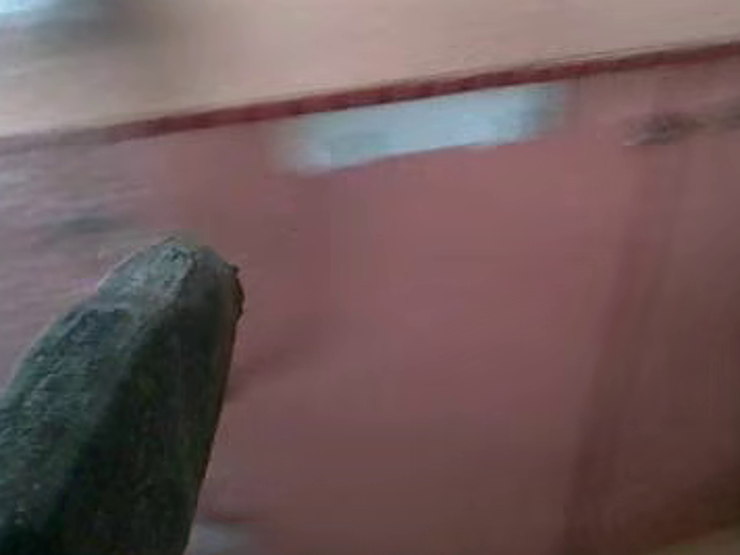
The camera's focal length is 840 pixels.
What is the depth value of the point at (601, 63)? No need to be exact. -> about 43 centimeters
Compute the depth of the point at (148, 302) in camera coordinates. No need to be exact. -> about 8 centimeters
Who's farther from the camera here, the point at (23, 63) or the point at (219, 138)? -> the point at (219, 138)
Estimate how far from the lens the point at (248, 167) is. No need to be exact. -> about 45 centimeters
